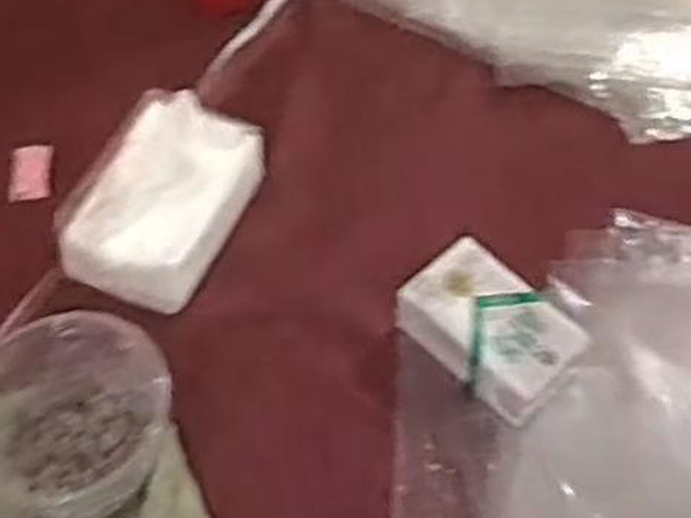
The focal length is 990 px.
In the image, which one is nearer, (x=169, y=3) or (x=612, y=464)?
(x=612, y=464)

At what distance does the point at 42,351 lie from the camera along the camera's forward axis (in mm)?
562

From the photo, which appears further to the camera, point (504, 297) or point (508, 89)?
point (508, 89)

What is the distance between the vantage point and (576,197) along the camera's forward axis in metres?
0.704

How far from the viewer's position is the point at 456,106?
0.734 m

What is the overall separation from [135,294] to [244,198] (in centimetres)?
10.2

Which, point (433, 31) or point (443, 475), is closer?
point (443, 475)

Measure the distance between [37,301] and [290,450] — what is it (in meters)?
0.195

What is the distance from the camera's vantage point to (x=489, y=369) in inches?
23.50

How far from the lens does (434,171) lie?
0.701 metres

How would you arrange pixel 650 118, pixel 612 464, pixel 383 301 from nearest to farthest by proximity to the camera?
1. pixel 612 464
2. pixel 383 301
3. pixel 650 118

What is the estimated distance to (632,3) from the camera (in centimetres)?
80.8

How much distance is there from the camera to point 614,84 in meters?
0.757

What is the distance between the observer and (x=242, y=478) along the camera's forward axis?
1.987 ft

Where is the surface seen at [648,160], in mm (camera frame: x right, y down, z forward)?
(227, -74, 731)

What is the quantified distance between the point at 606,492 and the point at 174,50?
468mm

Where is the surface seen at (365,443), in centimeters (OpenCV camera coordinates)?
(1.2, 11.4, 61.2)

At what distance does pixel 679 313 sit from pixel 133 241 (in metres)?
0.358

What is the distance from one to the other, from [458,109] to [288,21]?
0.520ft

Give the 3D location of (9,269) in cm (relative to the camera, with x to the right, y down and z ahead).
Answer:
(-25.2, 0.8, 74.7)

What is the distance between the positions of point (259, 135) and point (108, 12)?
214 mm

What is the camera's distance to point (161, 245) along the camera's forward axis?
630mm

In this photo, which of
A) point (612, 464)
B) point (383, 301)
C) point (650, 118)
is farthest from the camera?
point (650, 118)
